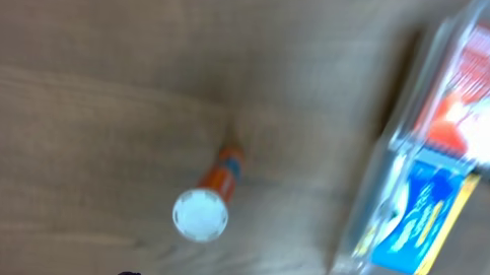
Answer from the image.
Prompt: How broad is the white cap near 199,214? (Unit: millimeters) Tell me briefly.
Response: Measured across, the white cap near 199,214 comes to 34 mm.

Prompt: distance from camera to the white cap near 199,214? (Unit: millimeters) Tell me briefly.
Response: The white cap near 199,214 appears at a camera distance of 204 mm.

